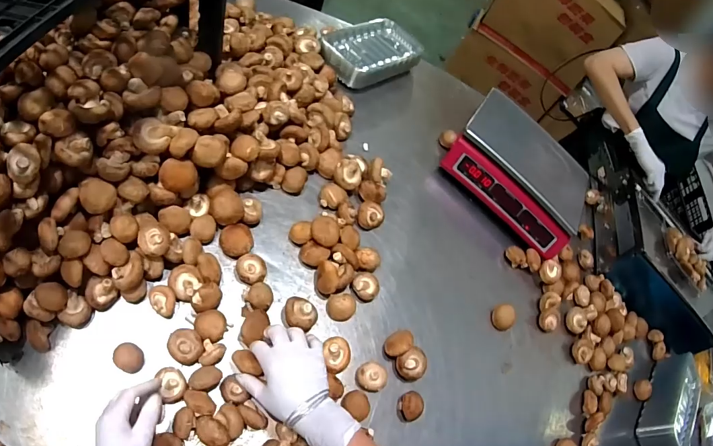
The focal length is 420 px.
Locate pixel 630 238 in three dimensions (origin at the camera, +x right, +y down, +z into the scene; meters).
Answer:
(0.649, 0.000, 0.818)

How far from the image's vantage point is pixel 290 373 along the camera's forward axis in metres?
0.441

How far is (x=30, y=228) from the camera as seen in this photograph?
39.8cm

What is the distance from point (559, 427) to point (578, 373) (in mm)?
134

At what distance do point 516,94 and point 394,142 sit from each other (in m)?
1.699

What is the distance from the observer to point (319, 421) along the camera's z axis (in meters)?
0.402

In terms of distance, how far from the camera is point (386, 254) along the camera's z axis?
0.686 metres

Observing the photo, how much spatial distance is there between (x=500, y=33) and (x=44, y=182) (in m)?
2.067

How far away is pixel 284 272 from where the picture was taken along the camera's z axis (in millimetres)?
595

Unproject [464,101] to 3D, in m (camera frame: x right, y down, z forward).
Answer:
(0.290, -0.318, 1.028)

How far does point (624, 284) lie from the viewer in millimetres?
881

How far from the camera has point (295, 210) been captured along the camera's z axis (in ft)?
2.148

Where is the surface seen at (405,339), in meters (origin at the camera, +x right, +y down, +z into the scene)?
(0.073, 0.161, 0.574)

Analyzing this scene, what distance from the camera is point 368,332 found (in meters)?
0.599

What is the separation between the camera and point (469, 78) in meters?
2.164
